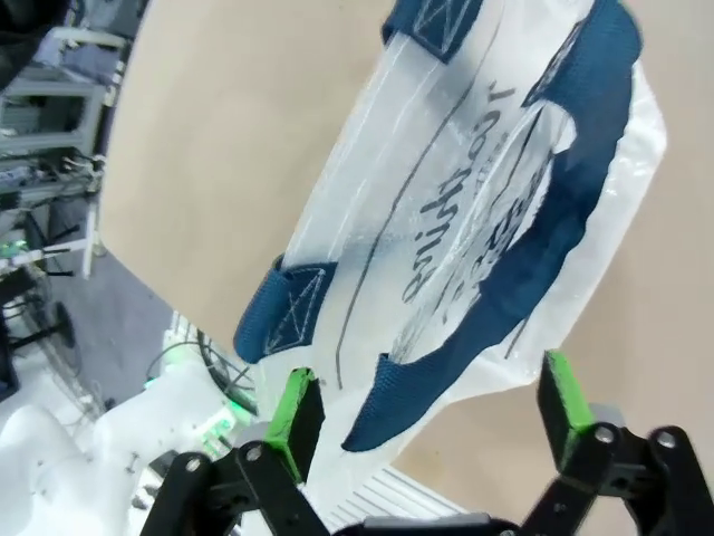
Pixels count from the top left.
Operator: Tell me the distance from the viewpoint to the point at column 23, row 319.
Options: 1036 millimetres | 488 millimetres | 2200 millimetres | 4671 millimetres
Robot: 2200 millimetres
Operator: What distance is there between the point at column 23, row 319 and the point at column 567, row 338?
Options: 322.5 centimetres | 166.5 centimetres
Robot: 322.5 centimetres
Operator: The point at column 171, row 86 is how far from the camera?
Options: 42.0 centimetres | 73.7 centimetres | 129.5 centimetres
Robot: 42.0 centimetres
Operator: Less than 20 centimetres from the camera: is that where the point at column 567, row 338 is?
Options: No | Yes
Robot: No
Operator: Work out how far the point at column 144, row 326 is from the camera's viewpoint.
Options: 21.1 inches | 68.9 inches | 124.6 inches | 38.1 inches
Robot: 68.9 inches
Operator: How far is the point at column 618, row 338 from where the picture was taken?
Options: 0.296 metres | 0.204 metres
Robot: 0.296 metres
